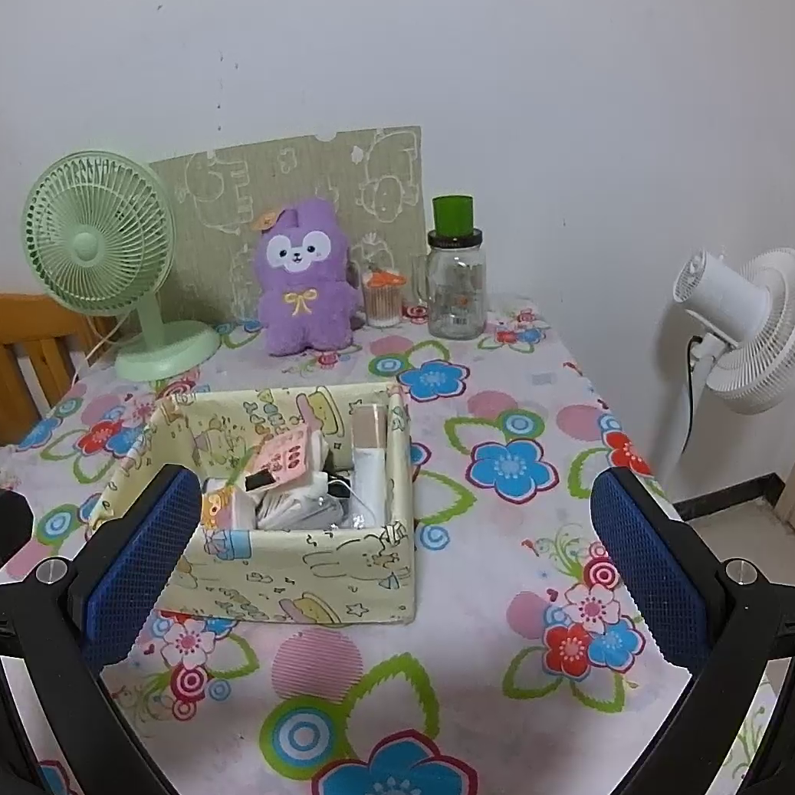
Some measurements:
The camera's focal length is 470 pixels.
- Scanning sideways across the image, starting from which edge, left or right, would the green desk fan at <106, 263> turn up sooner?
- Left.
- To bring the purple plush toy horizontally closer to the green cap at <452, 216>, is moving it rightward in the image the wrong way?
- No.
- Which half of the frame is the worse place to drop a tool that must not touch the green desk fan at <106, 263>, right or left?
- Left.
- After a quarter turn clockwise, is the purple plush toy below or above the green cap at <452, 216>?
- Above.
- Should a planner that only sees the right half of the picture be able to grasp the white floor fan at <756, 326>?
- Yes.
